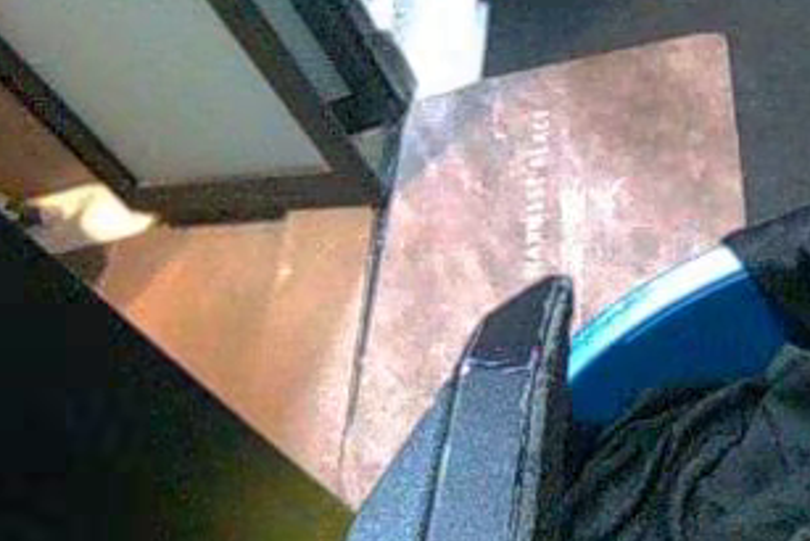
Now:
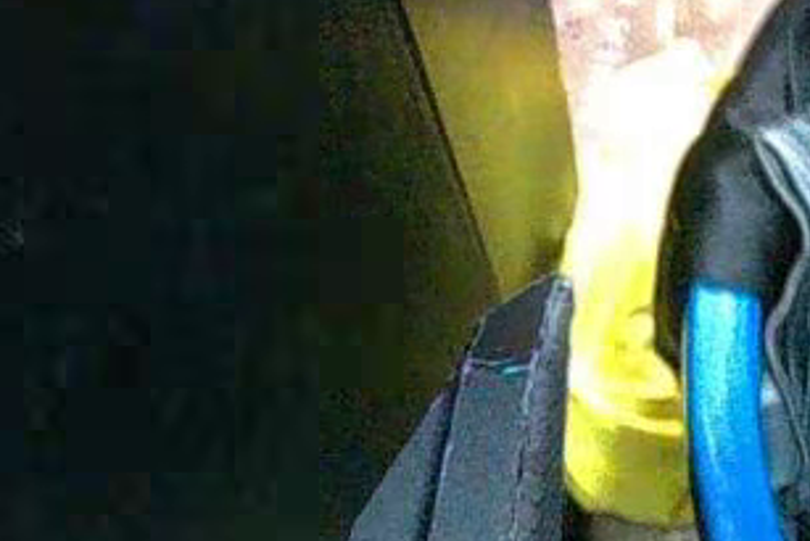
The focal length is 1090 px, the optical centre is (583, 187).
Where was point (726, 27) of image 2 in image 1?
hidden
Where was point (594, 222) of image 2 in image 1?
out of view
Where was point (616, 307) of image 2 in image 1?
out of view
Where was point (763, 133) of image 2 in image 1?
out of view
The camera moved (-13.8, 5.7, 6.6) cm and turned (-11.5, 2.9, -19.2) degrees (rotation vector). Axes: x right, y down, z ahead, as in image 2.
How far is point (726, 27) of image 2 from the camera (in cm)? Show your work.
Match in image 1: hidden, so can't triangulate
Estimated depth: about 87.5 cm
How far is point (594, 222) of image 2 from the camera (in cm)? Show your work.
Match in image 1: out of view, so can't triangulate
Estimated depth: about 50.7 cm
